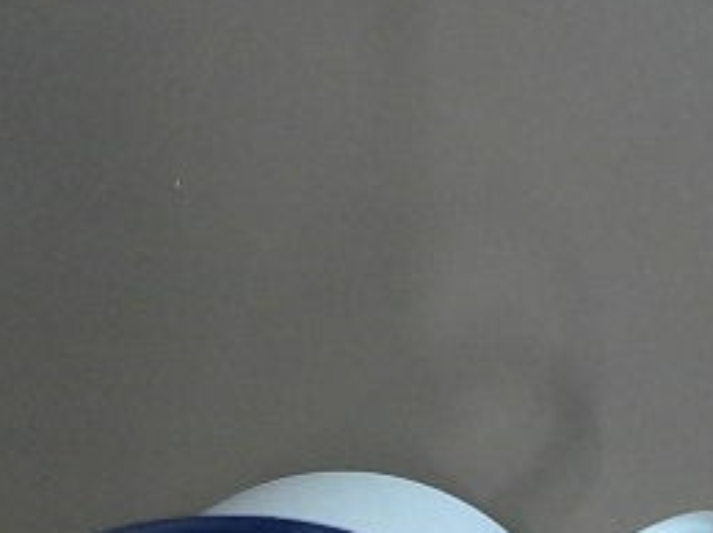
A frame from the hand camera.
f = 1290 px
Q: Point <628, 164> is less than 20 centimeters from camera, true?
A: No
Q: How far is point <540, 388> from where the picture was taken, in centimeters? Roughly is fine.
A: 28 centimeters
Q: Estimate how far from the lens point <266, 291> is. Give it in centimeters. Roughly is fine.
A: 29 centimeters
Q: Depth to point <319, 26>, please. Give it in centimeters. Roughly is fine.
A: 29 centimeters
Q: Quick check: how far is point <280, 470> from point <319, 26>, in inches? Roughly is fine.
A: 4 inches
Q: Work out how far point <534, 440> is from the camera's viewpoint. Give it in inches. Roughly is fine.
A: 11 inches
